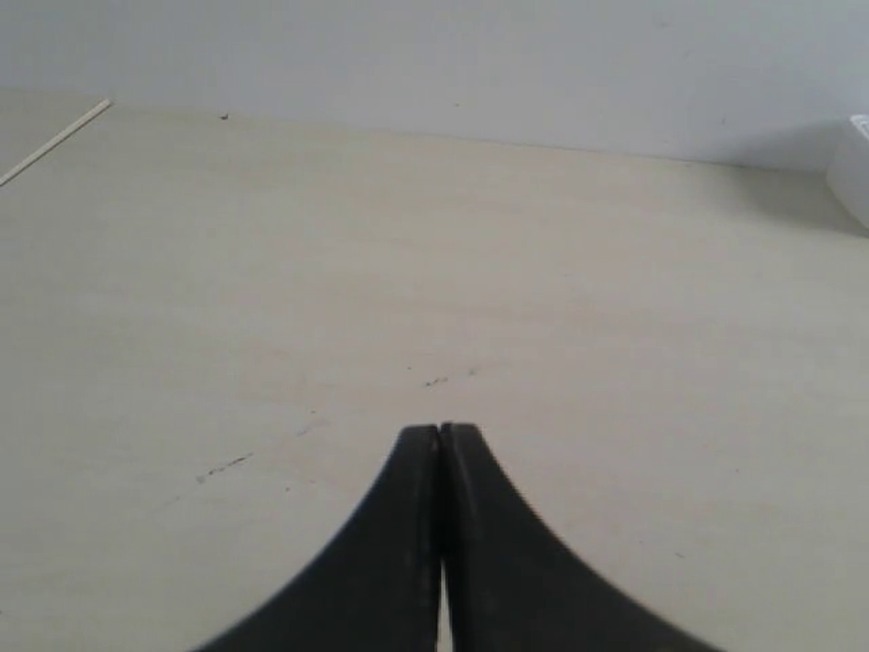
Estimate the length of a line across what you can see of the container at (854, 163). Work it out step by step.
Real size: about 8.7 cm
Edge pixels: (847, 120), (847, 211)
Size in pixels = 211 - 120 = 91 px
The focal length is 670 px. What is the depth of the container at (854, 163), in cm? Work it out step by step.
Depth = focal length * real size / size in pixels = 670 * 8.7 / 91 = 64.1 cm
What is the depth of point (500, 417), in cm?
36.5
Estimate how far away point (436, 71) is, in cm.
63.5
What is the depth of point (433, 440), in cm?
10.8
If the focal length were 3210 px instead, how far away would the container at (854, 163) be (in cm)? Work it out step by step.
Depth = focal length * real size / size in pixels = 3210 * 8.7 / 91 = 306.9 cm
